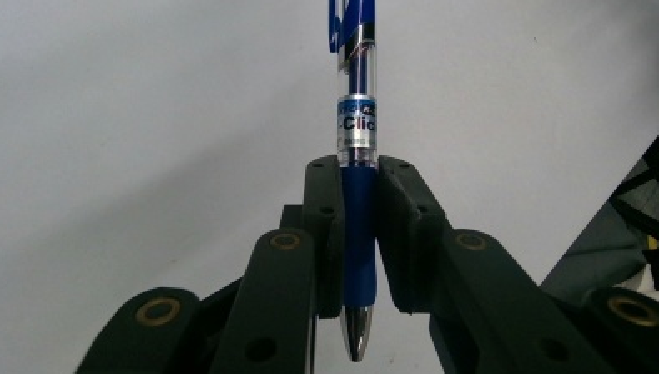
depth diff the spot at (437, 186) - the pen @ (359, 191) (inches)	4
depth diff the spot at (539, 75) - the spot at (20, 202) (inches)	4
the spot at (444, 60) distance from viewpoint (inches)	8
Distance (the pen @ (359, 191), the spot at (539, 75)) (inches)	8
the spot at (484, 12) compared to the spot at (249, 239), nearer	spot at (249, 239)
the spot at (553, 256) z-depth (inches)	9
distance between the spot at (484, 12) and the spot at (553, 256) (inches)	6
